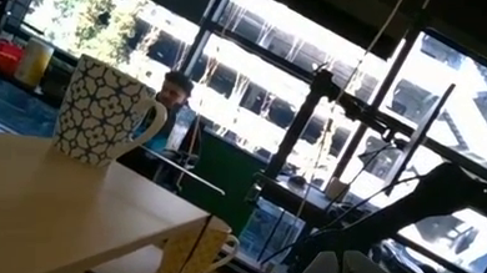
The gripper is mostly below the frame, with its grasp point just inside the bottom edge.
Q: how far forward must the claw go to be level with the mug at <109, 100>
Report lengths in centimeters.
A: 33.9 cm.
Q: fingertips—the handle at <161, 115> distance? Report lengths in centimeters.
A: 39.2 cm.
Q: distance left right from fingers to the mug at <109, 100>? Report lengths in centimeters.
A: 21.4 cm left.
